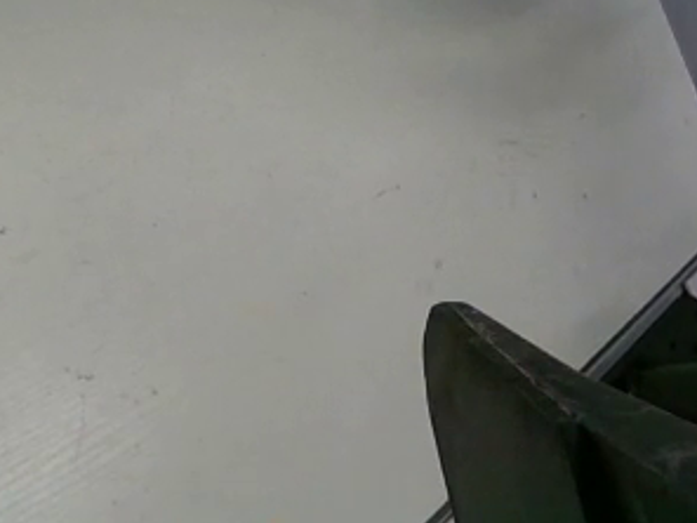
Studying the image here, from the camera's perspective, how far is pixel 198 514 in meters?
0.394

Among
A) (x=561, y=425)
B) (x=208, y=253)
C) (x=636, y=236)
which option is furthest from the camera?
(x=636, y=236)

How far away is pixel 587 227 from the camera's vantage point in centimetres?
61.4

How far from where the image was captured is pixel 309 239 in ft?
1.496

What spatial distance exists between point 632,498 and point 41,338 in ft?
1.011

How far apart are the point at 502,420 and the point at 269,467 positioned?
1.051 feet

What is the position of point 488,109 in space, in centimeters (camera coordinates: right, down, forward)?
(8.2, -9.1, 56.5)

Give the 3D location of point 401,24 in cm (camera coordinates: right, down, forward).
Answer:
(2.9, -13.3, 52.3)

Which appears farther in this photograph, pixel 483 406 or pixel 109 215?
pixel 109 215

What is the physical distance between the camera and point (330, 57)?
0.483 m

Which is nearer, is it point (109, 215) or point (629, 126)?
point (109, 215)

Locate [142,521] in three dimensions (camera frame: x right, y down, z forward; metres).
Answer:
(-0.084, 0.106, 0.375)

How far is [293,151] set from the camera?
457 mm

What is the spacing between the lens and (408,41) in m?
0.525

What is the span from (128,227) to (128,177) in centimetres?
2.2

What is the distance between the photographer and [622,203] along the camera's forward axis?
646 millimetres

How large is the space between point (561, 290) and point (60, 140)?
13.12 inches

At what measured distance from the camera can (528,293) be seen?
0.564m

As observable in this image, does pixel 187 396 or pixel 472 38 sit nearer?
pixel 187 396

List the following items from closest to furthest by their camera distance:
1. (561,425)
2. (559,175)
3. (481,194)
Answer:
(561,425) < (481,194) < (559,175)

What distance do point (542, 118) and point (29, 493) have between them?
1.292 feet

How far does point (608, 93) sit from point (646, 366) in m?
0.184

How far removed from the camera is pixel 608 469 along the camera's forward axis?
8.7 centimetres
